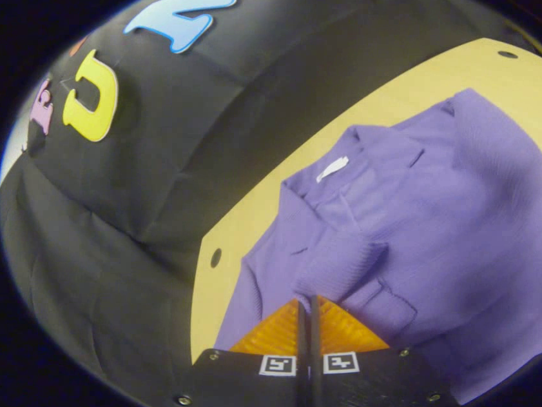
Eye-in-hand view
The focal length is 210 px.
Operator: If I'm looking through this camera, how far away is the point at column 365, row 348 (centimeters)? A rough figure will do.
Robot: 6 centimeters or so.
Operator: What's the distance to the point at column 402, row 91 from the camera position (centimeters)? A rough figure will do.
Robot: Roughly 27 centimeters.
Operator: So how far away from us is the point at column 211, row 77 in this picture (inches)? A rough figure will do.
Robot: That's 13 inches.
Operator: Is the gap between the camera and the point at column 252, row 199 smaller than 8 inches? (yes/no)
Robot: No
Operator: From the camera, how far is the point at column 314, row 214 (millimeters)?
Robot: Looks like 258 millimeters.
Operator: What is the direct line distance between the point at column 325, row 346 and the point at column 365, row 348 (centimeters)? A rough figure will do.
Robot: Approximately 2 centimeters.
